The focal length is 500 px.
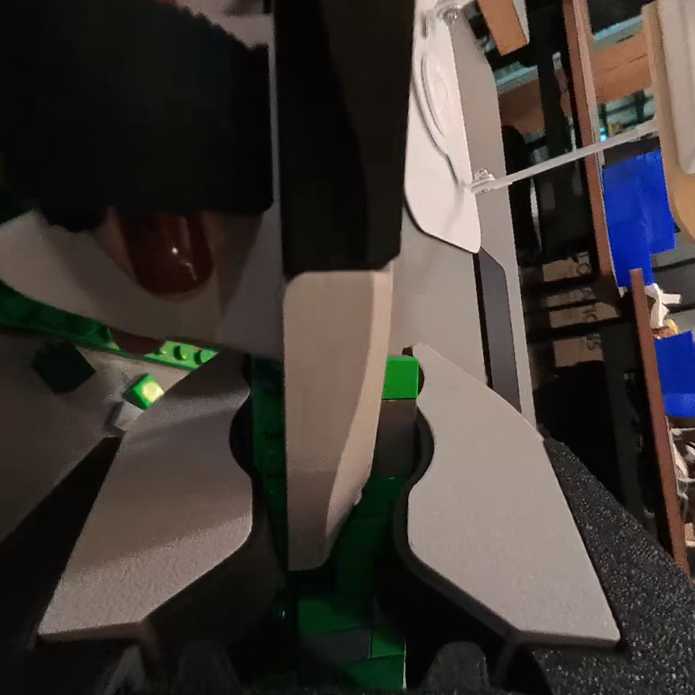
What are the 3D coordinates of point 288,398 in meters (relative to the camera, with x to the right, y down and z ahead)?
(-0.009, 0.008, 0.072)

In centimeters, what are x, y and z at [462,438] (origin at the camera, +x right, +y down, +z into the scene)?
(2.1, 1.7, 9.3)

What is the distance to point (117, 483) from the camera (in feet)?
0.262

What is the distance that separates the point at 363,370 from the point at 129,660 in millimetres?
47

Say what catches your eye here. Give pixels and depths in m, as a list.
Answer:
- green-and-grey brick assembly [358,619]: 0.090 m

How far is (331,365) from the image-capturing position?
0.234ft

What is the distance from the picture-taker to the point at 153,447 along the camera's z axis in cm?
8.8

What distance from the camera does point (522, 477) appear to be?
3.31 inches

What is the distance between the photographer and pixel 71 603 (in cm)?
6.1

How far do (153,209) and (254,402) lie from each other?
1.69 inches

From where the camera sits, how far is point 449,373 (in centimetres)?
11.3

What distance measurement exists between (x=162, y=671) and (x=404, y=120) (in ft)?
0.249

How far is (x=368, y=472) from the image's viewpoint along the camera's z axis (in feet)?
0.287

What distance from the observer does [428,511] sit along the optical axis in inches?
3.02

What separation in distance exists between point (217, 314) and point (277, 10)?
0.040 metres
